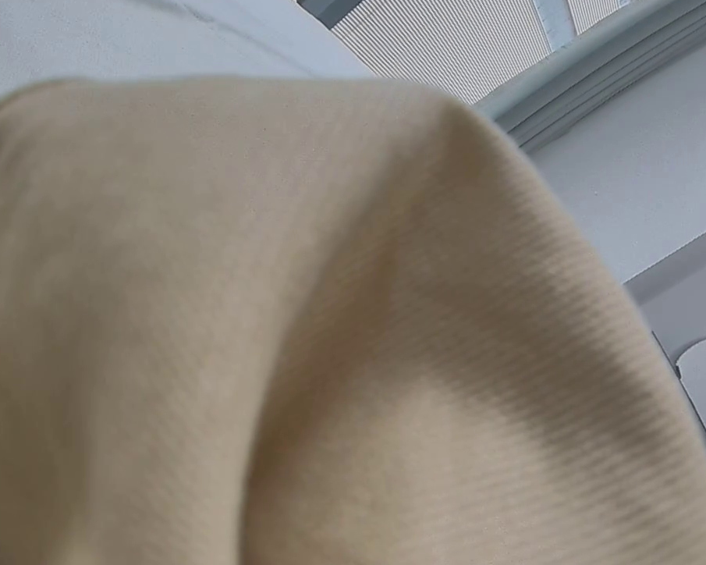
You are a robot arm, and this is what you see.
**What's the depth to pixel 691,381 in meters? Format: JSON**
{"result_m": 1.64}

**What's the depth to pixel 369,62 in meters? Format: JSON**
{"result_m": 1.30}

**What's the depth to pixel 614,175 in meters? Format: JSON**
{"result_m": 1.49}

